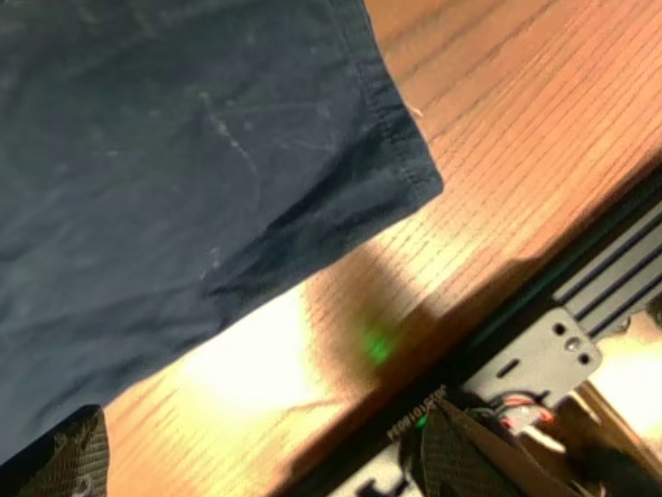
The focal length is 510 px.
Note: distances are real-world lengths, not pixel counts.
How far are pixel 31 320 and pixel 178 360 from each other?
0.075 m

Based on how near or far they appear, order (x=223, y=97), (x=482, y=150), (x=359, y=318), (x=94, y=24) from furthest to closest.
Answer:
(x=359, y=318) > (x=482, y=150) > (x=223, y=97) > (x=94, y=24)

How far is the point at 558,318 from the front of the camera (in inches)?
11.03

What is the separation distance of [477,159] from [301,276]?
10.7 centimetres

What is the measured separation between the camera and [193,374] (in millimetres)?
266

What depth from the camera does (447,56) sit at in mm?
236

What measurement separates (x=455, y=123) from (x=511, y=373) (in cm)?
13.7

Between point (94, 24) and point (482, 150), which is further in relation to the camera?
point (482, 150)

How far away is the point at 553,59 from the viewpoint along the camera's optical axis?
0.835 ft

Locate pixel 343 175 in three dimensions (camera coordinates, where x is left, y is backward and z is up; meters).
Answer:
(-0.005, -0.234, 0.033)

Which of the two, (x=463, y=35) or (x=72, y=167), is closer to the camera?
(x=72, y=167)

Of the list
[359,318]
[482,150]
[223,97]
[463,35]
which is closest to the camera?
[223,97]

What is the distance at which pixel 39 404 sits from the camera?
23.7 cm

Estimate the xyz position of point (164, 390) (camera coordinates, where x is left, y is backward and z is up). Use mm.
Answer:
(91, -265, -77)

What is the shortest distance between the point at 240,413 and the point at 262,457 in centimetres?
4.1

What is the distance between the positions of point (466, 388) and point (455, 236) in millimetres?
86

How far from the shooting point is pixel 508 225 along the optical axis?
0.290m

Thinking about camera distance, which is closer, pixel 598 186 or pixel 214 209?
pixel 214 209

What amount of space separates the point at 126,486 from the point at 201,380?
0.289ft

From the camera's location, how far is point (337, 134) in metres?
0.229

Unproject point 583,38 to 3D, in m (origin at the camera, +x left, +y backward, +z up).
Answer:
(-0.116, -0.255, 0.098)

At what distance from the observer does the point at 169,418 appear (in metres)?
0.273

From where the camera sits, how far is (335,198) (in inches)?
9.18
